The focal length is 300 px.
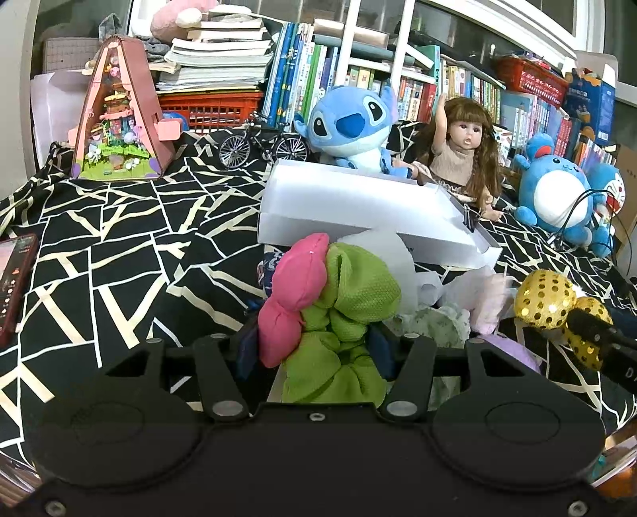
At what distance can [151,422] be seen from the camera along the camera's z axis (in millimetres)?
47

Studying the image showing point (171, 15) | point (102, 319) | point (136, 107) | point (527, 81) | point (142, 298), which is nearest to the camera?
point (102, 319)

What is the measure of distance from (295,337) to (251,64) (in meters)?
0.52

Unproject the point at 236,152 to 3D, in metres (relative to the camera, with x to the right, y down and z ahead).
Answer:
(-0.147, -0.181, 0.511)

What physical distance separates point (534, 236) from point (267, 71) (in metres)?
0.64

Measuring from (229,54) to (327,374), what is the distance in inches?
21.80

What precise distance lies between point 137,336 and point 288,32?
556 millimetres

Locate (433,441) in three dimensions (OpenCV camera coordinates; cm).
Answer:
(2.3, 3.7, 4.5)

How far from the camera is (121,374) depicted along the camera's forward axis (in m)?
0.07

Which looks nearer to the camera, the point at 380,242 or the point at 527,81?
the point at 380,242

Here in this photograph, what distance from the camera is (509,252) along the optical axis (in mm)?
405

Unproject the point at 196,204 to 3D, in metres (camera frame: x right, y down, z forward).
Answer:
(-0.157, -0.062, 0.364)

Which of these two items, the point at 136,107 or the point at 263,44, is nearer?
the point at 136,107

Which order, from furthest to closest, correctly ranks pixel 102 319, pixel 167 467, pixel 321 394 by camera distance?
pixel 102 319, pixel 321 394, pixel 167 467

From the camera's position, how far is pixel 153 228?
0.30 m

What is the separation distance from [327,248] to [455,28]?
3.284ft

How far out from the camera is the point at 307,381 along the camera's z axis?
118mm

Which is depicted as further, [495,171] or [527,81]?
[527,81]

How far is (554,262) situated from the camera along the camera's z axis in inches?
16.41

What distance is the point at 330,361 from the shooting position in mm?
121

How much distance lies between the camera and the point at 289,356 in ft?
0.42

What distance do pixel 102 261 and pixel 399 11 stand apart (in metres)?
0.97

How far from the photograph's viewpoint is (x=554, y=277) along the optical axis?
199mm
